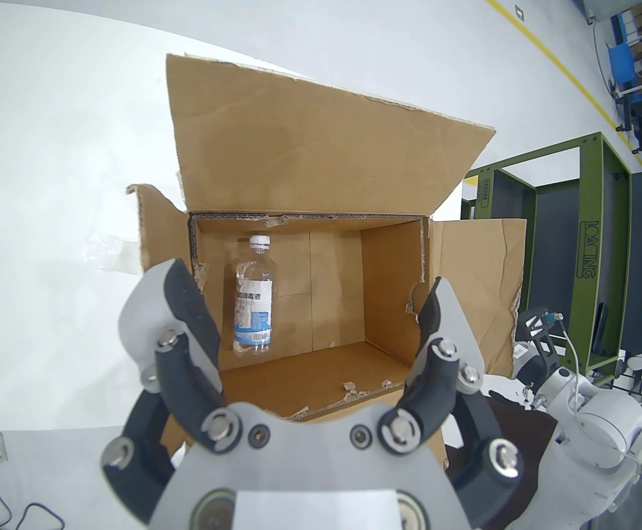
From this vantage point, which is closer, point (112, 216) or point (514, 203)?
point (112, 216)

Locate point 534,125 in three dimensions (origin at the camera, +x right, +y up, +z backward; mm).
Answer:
(1839, 1178, -1828)

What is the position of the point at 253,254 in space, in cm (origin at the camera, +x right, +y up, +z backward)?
(-9.1, 2.0, -37.0)

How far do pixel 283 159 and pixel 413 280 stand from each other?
0.26m

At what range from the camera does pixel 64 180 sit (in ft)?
0.97

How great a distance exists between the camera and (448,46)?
140.5 cm

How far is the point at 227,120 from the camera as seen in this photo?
16.0 centimetres

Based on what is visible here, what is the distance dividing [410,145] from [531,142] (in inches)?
97.76

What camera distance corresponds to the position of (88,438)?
38.5cm

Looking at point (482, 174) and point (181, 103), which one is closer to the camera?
point (181, 103)

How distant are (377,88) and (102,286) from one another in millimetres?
1463

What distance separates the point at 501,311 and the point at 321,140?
0.34m

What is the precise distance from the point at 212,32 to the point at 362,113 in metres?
1.18

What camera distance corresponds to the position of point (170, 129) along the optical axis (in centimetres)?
34.3

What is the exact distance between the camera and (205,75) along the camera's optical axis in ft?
0.44

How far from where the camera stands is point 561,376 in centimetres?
34.5

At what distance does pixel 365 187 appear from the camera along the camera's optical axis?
0.25 m

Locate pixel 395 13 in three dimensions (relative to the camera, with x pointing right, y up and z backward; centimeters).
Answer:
(46.4, 142.4, -123.8)

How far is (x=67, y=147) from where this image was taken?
0.967 ft

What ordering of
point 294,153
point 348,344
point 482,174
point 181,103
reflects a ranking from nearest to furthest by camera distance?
point 181,103
point 294,153
point 348,344
point 482,174

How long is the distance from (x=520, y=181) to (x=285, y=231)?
3.623ft

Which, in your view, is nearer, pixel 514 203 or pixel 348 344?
pixel 348 344

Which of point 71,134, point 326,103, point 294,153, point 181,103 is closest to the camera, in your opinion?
point 181,103
